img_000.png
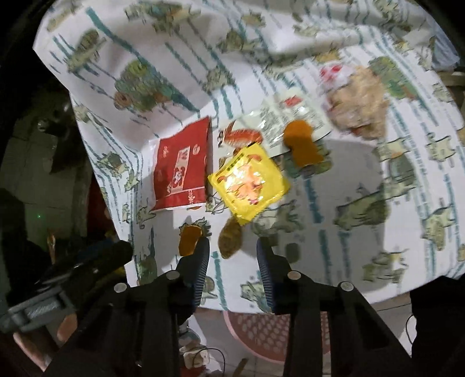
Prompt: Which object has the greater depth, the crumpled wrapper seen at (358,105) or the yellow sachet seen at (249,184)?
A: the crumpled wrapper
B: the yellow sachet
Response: B: the yellow sachet

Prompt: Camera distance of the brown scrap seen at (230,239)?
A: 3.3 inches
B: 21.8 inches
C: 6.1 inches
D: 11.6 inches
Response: C: 6.1 inches

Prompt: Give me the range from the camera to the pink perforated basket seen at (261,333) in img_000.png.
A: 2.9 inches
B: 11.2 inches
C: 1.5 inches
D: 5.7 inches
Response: B: 11.2 inches

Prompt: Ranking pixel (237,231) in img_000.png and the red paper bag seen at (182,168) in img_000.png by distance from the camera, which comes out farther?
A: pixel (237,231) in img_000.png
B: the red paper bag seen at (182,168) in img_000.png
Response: B: the red paper bag seen at (182,168) in img_000.png

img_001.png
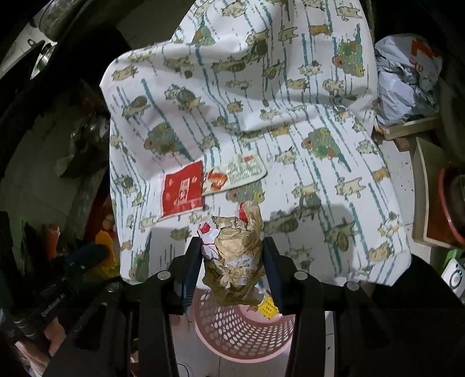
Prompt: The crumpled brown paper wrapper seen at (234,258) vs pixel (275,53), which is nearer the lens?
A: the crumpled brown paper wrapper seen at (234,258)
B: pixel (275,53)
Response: A: the crumpled brown paper wrapper seen at (234,258)

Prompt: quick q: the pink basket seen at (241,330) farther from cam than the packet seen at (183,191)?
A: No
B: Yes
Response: B: Yes

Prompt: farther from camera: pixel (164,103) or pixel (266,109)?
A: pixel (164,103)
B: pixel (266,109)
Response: B: pixel (266,109)

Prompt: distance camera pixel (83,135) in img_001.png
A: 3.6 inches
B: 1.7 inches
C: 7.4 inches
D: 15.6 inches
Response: D: 15.6 inches

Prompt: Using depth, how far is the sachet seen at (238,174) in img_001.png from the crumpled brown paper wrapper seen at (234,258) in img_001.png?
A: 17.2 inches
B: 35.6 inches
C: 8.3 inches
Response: C: 8.3 inches

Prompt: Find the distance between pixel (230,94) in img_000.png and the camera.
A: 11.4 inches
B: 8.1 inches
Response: B: 8.1 inches

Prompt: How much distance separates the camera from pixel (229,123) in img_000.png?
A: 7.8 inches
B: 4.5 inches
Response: A: 7.8 inches

